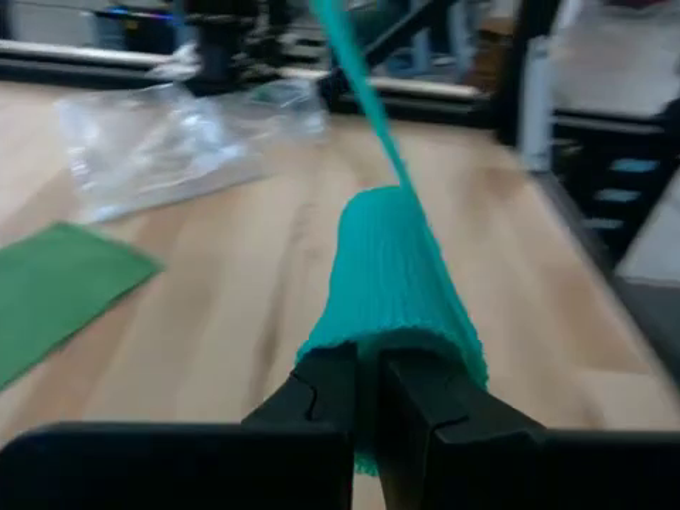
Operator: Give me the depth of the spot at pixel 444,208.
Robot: 426 mm
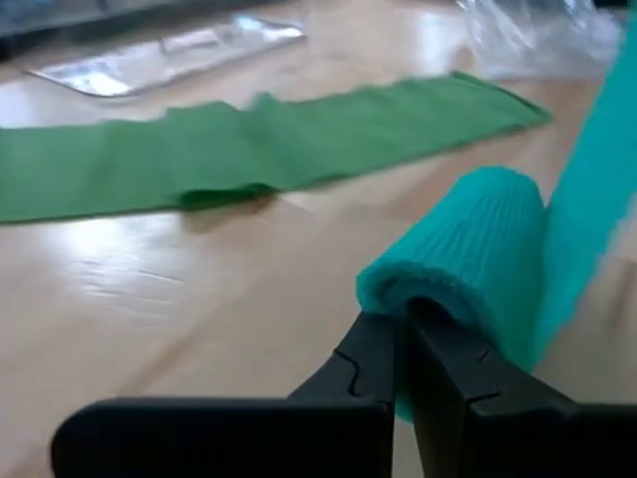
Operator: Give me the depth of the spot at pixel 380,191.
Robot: 216 mm
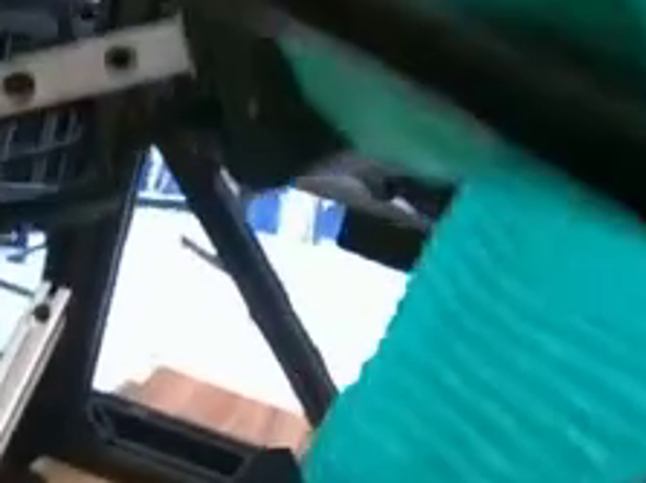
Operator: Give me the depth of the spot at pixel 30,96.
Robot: 182 mm
